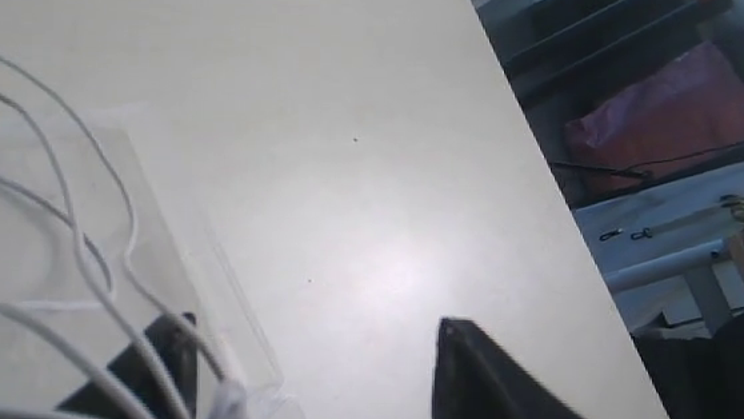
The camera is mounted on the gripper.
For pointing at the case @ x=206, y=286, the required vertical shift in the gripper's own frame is down.
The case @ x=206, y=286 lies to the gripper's left.
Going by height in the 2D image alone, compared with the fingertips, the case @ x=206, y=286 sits higher.
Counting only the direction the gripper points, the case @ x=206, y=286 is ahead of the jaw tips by 0.080 m.
